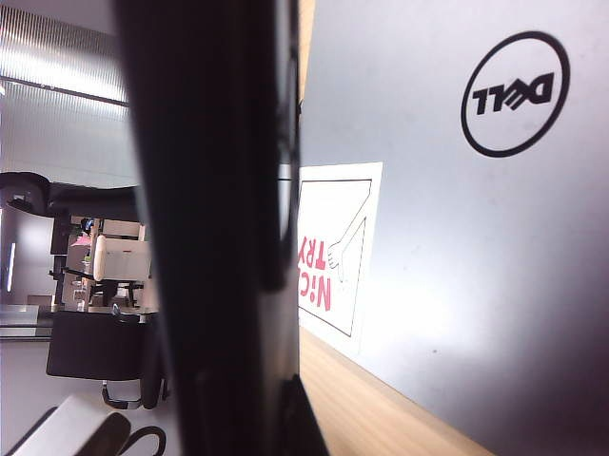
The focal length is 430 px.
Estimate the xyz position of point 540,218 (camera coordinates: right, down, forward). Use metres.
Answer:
(0.068, -0.003, 0.127)

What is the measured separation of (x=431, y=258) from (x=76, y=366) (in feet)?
8.885

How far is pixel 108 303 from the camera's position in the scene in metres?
4.134

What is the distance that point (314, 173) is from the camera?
25.9 centimetres

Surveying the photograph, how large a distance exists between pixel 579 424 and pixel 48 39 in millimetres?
3978

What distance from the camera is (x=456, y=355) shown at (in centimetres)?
15.0

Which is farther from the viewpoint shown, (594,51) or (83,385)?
(83,385)

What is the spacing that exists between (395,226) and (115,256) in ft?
14.061

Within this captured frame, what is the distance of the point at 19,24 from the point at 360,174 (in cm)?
388.8

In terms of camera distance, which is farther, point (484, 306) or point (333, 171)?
point (333, 171)

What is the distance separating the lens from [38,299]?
4373mm

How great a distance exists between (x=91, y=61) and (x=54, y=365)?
2.305 metres

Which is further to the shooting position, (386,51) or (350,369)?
(350,369)

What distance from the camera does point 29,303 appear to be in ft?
14.219

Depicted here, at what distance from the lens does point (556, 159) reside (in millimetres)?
125

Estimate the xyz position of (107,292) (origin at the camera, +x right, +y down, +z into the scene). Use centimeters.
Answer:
(-192.9, 62.4, 413.6)

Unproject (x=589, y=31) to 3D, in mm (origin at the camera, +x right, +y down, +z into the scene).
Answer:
(77, -54, 119)

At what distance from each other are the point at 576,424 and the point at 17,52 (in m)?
4.098

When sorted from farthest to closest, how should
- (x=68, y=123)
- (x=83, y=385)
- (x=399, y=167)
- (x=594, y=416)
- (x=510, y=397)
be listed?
(x=68, y=123), (x=83, y=385), (x=399, y=167), (x=510, y=397), (x=594, y=416)

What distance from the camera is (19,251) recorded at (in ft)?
14.239

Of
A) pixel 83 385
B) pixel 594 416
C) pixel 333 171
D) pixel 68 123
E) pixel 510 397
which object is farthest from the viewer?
pixel 68 123

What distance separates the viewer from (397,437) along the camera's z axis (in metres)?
0.203

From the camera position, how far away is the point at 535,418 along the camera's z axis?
123 millimetres
